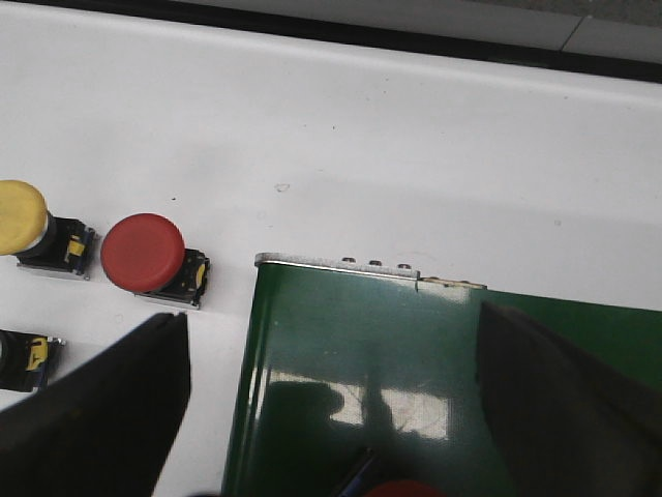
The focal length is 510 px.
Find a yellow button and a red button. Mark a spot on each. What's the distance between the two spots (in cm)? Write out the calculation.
Yellow button: pixel (24, 214), depth ≈ 24.4 cm
Red button: pixel (143, 245), depth ≈ 24.1 cm
Difference across the image ≈ 5.9 cm
Depth difference = 24.4 - 24.1 = 0.3 cm
Straight-line distance = sqrt(difference across the image^2 + depth difference^2) = sqrt(5.9^2 + 0.3^2) = 5.9 cm
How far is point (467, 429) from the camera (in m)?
0.226
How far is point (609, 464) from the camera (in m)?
0.071
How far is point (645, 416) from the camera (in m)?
0.069
